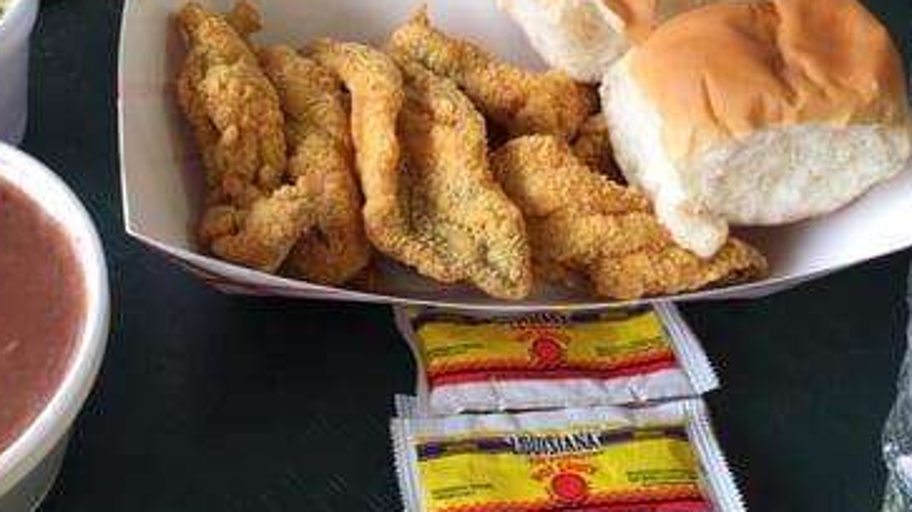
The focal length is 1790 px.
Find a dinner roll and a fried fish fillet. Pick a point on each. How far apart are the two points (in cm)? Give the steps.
Dinner roll: pixel (760, 114), depth: about 39.4 cm
Fried fish fillet: pixel (239, 141), depth: about 40.7 cm
Gap across the image: about 11.6 cm
Depth gap = 40.7 - 39.4 = 1.3 cm
Distance = sqrt(gap across the image^2 + depth gap^2) = sqrt(11.6^2 + 1.3^2) = 11.7 cm
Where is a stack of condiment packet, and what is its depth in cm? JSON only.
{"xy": [574, 500], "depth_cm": 37.5}
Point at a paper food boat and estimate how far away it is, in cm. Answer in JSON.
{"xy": [368, 3], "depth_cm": 46.5}
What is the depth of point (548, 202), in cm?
40.8
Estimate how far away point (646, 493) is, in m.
0.377
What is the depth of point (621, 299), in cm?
40.5
